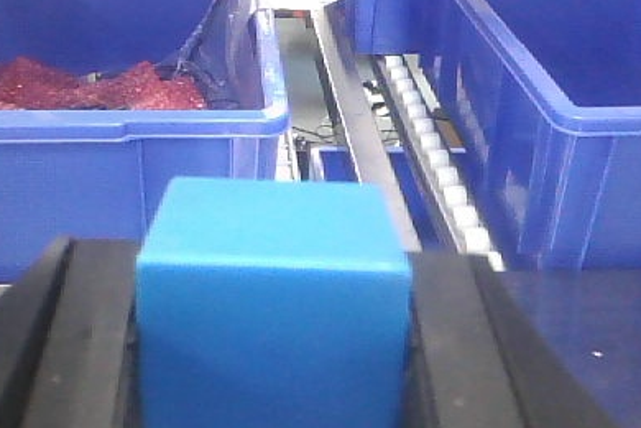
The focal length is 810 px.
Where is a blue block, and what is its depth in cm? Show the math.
Location: (272, 305)
Endpoints: (140, 339), (405, 343)
Span in the image = √((405 − 140)² + (343 − 339)²) = 265 px
Real span ≈ 3.2 cm
Depth = focal length × real span ÷ span in the image = 810 × 3.2 ÷ 265 = 9.8 cm
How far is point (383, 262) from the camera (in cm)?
9.7
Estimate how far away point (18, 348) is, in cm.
8.8
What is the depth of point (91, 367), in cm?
8.8
